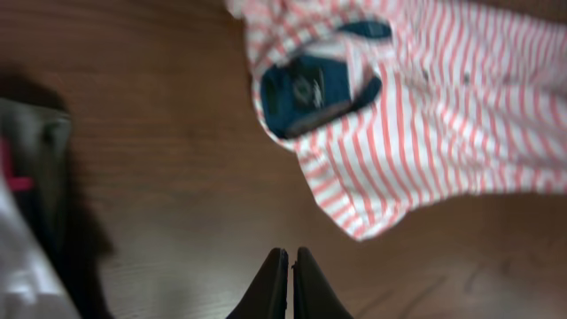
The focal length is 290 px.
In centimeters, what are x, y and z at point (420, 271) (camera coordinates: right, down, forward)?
(21.0, 17.4, 44.7)

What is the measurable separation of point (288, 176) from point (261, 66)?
0.469ft

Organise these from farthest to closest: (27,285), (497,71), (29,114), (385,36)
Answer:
(497,71)
(385,36)
(29,114)
(27,285)

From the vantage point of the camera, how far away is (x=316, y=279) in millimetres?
70

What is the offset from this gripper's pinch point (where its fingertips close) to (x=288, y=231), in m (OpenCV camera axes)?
(0.004, 0.059, 0.279)

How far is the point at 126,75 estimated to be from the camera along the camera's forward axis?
0.312 metres

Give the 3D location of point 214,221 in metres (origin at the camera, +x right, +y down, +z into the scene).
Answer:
(-0.085, 0.073, 0.343)

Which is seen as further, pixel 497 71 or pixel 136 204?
pixel 497 71

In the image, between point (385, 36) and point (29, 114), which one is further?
point (385, 36)

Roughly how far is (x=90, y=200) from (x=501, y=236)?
63.5 centimetres

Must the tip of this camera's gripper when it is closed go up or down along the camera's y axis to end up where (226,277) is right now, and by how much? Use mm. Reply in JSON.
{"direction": "down", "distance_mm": 109}

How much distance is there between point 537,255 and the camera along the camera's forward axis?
542 millimetres

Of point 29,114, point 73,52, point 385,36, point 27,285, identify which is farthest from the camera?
point 385,36

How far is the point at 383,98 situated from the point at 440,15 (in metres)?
0.188

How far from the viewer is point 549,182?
542 millimetres

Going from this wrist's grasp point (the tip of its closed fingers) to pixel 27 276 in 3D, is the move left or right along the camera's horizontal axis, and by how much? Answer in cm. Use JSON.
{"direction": "left", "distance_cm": 19.6}

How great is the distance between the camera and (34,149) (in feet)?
0.831

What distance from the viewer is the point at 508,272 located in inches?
20.25

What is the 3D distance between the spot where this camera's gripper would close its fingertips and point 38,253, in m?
0.244

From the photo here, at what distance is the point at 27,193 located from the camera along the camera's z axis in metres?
0.238

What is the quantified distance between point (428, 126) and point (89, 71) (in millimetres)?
455

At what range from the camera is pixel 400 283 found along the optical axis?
0.434 m

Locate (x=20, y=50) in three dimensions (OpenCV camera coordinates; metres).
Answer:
(-0.261, -0.109, 0.281)

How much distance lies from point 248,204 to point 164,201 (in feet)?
0.318

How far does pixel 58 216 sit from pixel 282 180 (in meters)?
0.239

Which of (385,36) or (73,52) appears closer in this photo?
(73,52)

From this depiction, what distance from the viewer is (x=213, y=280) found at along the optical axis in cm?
34.2
